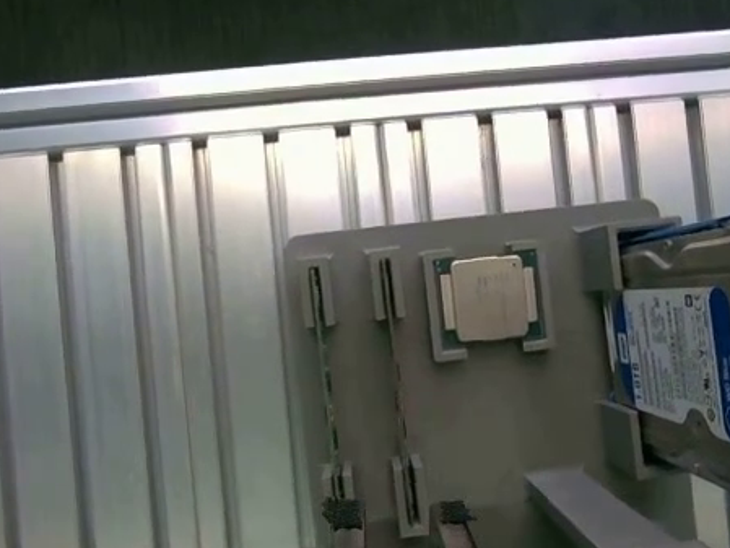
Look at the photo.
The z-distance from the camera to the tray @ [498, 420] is 34 cm.
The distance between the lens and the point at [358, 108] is 36 cm.
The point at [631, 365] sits 31 cm from the camera.
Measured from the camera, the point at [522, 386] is 35 cm away.
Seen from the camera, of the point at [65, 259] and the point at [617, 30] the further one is the point at [617, 30].
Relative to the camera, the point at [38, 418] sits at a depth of 34 cm.
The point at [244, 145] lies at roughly 36 cm from the camera.
